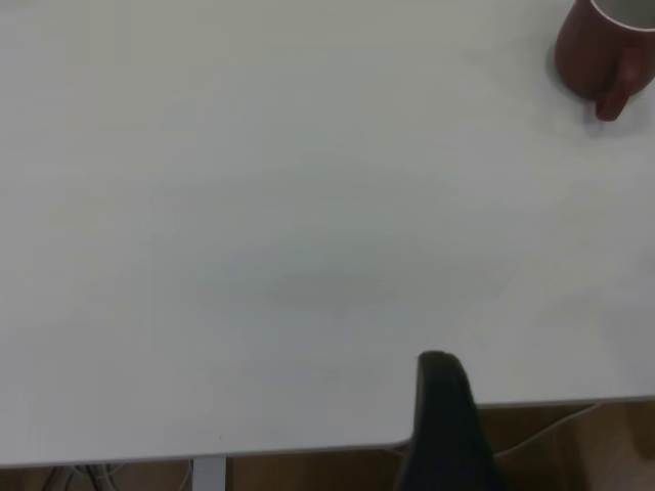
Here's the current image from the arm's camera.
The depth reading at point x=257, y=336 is 48.5 centimetres.
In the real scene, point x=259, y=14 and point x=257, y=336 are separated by 33.4 centimetres, point to point.
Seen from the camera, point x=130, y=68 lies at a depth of 59.9 centimetres.
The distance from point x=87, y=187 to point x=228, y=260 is 14.3 centimetres.
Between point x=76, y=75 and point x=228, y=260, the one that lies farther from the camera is point x=76, y=75.
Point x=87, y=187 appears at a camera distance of 54.3 centimetres.
